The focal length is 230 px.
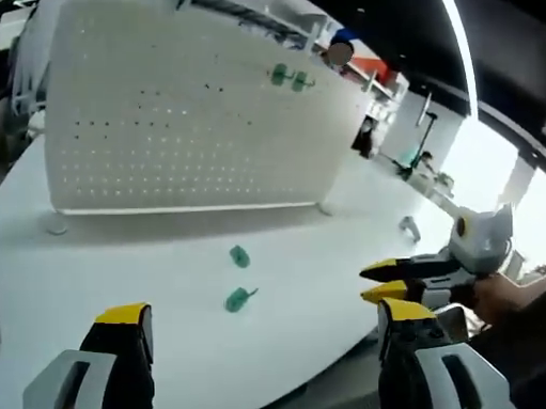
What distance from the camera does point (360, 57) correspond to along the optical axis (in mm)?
3431

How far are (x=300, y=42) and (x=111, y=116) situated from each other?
3.140 metres

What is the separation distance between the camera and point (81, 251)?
0.261 metres

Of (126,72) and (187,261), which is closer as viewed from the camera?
(126,72)

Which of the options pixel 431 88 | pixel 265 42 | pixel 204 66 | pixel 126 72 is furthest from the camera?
pixel 431 88

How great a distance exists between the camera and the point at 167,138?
13.43 inches

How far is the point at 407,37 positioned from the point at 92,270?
4.162 m

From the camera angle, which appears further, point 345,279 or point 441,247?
point 441,247

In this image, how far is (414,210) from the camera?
1.115 meters

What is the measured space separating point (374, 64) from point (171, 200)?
15.686 feet

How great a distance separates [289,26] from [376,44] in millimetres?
2139

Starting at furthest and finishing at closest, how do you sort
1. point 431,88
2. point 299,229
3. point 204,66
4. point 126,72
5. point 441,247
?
point 431,88 → point 441,247 → point 299,229 → point 204,66 → point 126,72

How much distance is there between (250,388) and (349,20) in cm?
414.0

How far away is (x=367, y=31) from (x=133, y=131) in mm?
4096

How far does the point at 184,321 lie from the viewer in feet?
0.847

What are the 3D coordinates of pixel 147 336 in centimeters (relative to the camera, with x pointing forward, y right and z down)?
(7.9, -5.6, 6.1)

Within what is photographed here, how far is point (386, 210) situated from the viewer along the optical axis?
91.2 cm

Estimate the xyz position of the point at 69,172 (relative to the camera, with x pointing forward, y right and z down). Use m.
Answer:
(0.264, -0.339, -0.051)

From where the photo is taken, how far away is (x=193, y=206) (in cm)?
46.0

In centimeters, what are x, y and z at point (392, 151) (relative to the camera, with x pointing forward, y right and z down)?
(451.8, 271.1, -118.1)

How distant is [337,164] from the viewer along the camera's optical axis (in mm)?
646

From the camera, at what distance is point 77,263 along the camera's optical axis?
241mm

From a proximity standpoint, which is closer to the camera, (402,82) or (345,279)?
(345,279)
